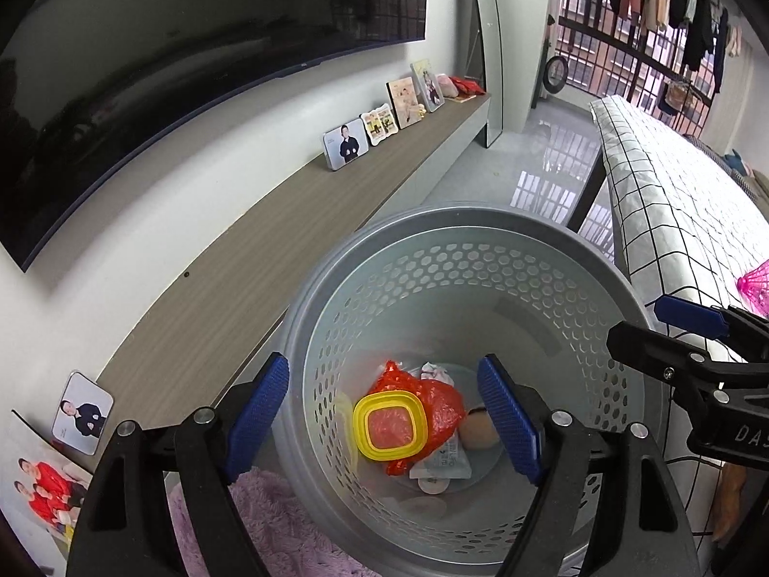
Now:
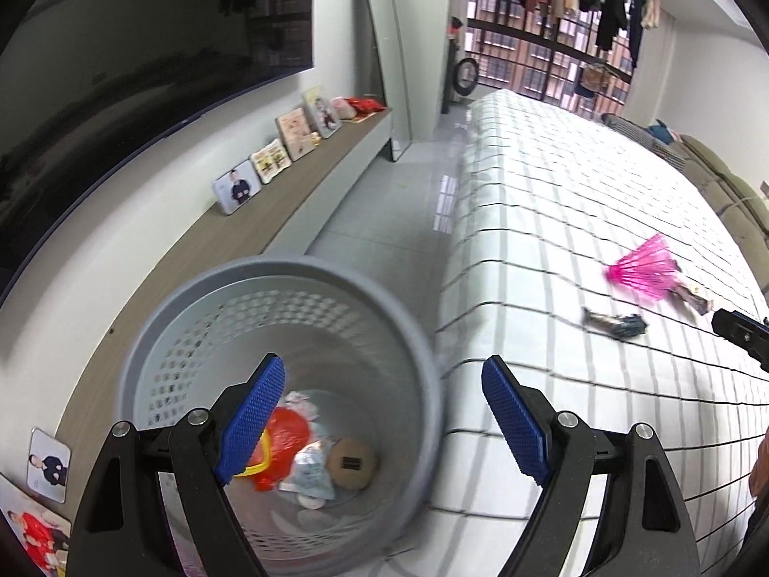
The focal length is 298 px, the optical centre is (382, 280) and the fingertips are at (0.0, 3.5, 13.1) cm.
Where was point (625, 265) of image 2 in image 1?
[750, 279]
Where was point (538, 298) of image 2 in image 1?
[714, 291]
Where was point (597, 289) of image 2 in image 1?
[735, 296]
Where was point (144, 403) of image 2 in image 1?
[313, 367]
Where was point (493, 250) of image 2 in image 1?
[678, 244]
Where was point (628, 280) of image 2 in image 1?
[751, 293]
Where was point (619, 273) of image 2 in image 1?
[746, 285]
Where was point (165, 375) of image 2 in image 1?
[335, 330]
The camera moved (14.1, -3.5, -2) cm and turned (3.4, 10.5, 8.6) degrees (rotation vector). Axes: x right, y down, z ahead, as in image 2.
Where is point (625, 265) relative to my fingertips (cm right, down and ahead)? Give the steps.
Same point in image 1: (750, 279)
Lens distortion: too large to triangulate
Estimated depth: about 20.9 cm
Right of the camera: about 22.7 cm
Down from the camera: about -1.5 cm
From the fingertips = (right, down, depth) - fingertips = (22.7, -1.5, 20.9) - (0.0, 3.5, 13.1) = (22.7, -5.0, 7.8) cm
Between the fingers? no
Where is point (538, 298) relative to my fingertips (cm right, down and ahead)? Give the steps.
Same point in image 1: (714, 291)
Lens distortion: too large to triangulate
Estimated depth: about 20.0 cm
Right of the camera: about 11.6 cm
Down from the camera: about 1.3 cm
From the fingertips = (right, down, depth) - fingertips = (11.6, 1.3, 20.0) - (0.0, 3.5, 13.1) = (11.6, -2.2, 6.9) cm
Between the fingers? no
